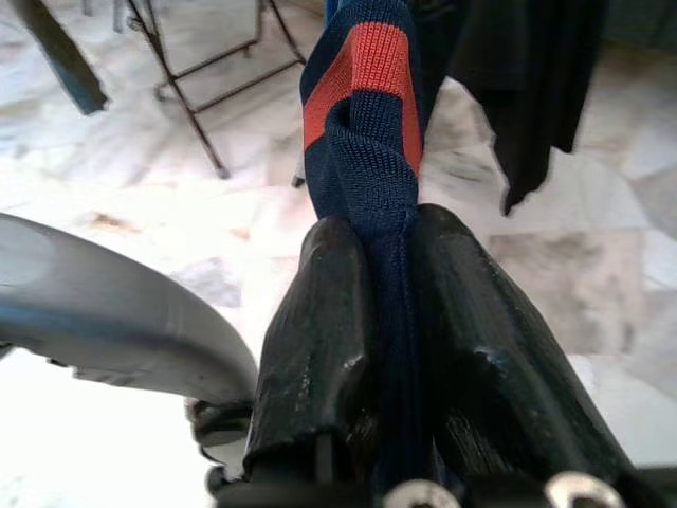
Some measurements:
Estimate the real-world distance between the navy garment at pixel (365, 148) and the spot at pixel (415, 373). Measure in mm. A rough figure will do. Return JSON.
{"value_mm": 47}
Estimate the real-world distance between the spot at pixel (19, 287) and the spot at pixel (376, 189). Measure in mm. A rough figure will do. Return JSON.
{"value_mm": 251}
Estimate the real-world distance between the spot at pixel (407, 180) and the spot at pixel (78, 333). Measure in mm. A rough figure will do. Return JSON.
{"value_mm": 269}
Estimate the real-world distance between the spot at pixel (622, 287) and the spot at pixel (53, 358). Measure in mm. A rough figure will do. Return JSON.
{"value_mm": 937}
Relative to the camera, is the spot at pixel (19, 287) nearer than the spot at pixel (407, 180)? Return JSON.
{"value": false}
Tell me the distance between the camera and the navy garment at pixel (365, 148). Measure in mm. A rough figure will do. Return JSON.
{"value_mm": 89}
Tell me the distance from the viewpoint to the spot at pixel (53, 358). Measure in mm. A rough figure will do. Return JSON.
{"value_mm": 280}
